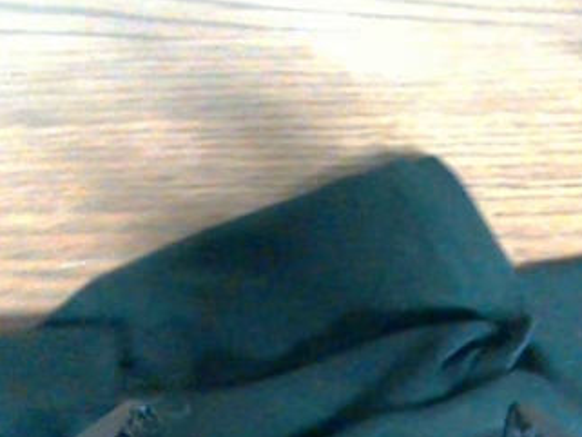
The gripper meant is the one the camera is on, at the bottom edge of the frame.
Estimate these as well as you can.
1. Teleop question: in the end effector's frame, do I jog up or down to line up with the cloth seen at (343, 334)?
down
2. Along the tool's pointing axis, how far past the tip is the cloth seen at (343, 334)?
12.0 centimetres
